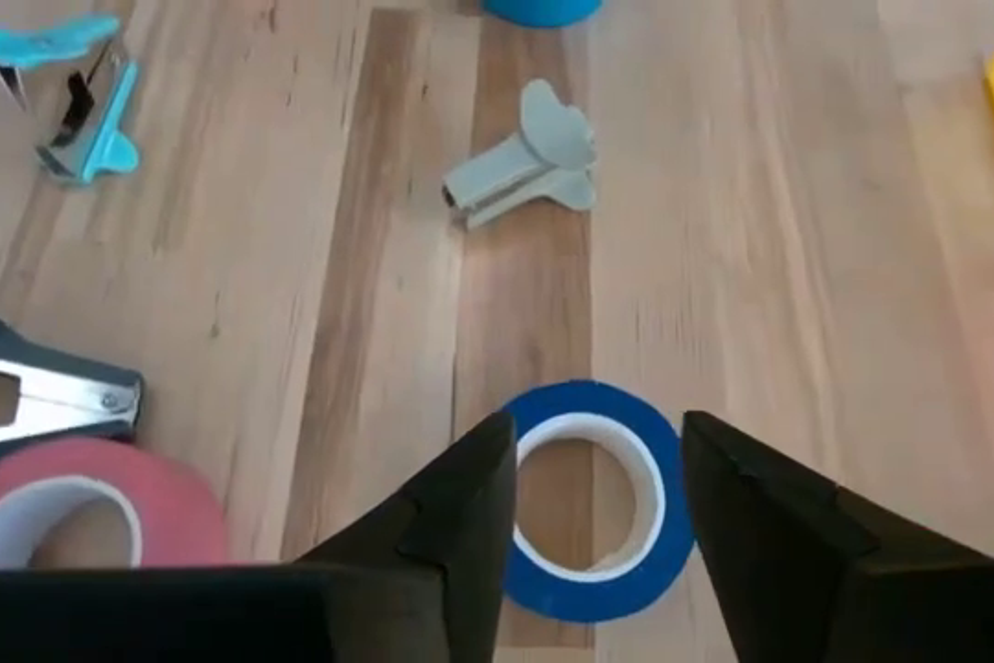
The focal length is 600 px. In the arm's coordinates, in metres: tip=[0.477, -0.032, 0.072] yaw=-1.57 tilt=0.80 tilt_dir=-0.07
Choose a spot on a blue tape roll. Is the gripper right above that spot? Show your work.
Blue tape roll: pixel (584, 496)
Going straight down, the gripper lands at: (567, 501)
Offset right in the picture ≈ 0.005 m
Offset up in the picture ≈ 0.002 m
Picture right, in the arm's axes = (cos(yaw), sin(yaw)) = (cos(-1.57), sin(-1.57)) = (0.001, -1.000)
Picture up, in the arm's axes = (-sin(yaw), cos(yaw)) = (1.000, 0.001)
Move = offset right × picture right + offset up × picture up = 0.005 × (0.001, -1.000) + 0.002 × (1.000, 0.001) = (0.002, -0.005) m
Goal = tip + move = (0.477, -0.032) + (0.002, -0.005) = (0.479, -0.037) m
Length of the move = √(0.002² + (-0.005)²) = 0.005 m
Lined up (within 0.02 m)? 0.005 < 0.02, so yes
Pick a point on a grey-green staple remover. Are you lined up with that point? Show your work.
Grey-green staple remover: pixel (525, 164)
Going straight down, the gripper lands at: (567, 501)
Offset right in the picture ≈ -0.016 m
Offset up in the picture ≈ 0.102 m
Picture right, in the arm's axes = (cos(yaw), sin(yaw)) = (cos(-1.57), sin(-1.57)) = (0.001, -1.000)
Picture up, in the arm's axes = (-sin(yaw), cos(yaw)) = (1.000, 0.001)
Move = offset right × picture right + offset up × picture up = -0.016 × (0.001, -1.000) + 0.102 × (1.000, 0.001) = (0.102, 0.016) m
Goal = tip + move = (0.477, -0.032) + (0.102, 0.016) = (0.579, -0.016) m
Length of the move = √(0.102² + 0.016²) = 0.103 m
Lined up (within 0.02 m)? 0.103 ≥ 0.02, so no
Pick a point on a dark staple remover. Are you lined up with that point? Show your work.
Dark staple remover: pixel (34, 376)
Going straight down, the gripper lands at: (567, 501)
Offset right in the picture ≈ -0.146 m
Offset up in the picture ≈ 0.026 m
Picture right, in the arm's axes = (cos(yaw), sin(yaw)) = (cos(-1.57), sin(-1.57)) = (0.001, -1.000)
Picture up, in the arm's axes = (-sin(yaw), cos(yaw)) = (1.000, 0.001)
Move = offset right × picture right + offset up × picture up = -0.146 × (0.001, -1.000) + 0.026 × (1.000, 0.001) = (0.026, 0.146) m
Goal = tip + move = (0.477, -0.032) + (0.026, 0.146) = (0.503, 0.114) m
Length of the move = √(0.026² + 0.146²) = 0.148 m
Lined up (within 0.02 m)? 0.148 ≥ 0.02, so no
